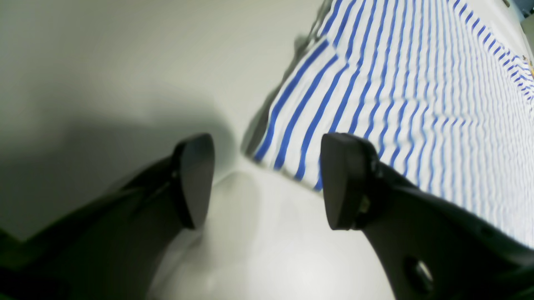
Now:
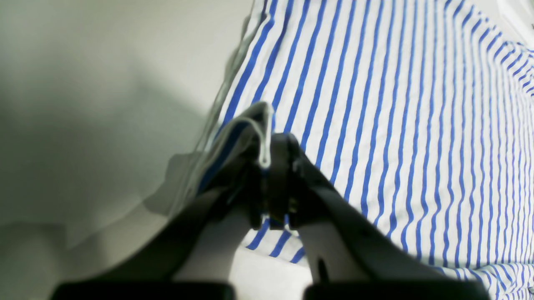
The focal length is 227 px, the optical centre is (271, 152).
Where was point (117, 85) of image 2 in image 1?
out of view
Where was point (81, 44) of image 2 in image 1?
out of view
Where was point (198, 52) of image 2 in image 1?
out of view
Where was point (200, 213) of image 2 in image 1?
on the gripper
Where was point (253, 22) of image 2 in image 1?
out of view
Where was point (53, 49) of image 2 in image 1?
out of view
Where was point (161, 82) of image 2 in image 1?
out of view
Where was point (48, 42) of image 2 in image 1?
out of view
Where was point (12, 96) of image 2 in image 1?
out of view
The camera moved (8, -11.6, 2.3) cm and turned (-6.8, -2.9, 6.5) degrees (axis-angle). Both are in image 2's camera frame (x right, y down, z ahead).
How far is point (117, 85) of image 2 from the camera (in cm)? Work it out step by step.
Same point in image 1: out of view, so can't triangulate
Depth ≈ 14.7 cm
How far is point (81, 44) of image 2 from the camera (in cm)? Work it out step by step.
Same point in image 1: out of view, so can't triangulate
Depth ≈ 14.1 cm
